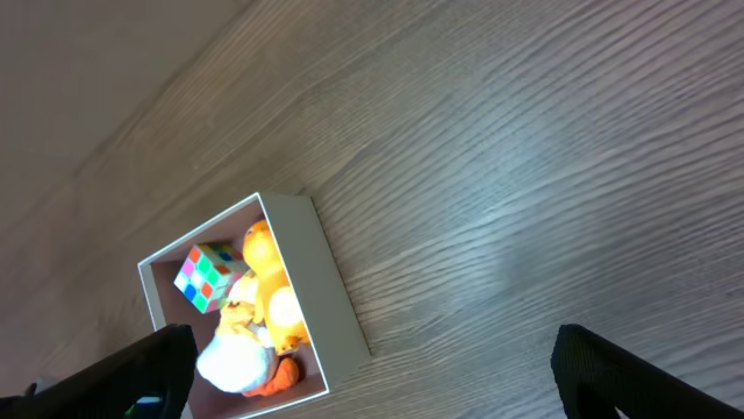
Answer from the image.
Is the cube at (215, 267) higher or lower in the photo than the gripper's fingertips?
The cube at (215, 267) is higher in the photo.
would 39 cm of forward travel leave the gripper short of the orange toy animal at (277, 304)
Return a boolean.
false
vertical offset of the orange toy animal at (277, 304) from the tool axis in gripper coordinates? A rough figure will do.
You'd move 7 in down.
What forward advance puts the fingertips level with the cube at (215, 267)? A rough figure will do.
11 in along the approach axis.
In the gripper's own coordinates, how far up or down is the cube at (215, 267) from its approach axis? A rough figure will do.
Go 7 in down.
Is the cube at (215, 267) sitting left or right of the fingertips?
Hmm, left.
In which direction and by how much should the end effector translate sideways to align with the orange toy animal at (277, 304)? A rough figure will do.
About 4 in left.
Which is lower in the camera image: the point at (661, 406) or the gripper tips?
The point at (661, 406) is lower in the camera image.
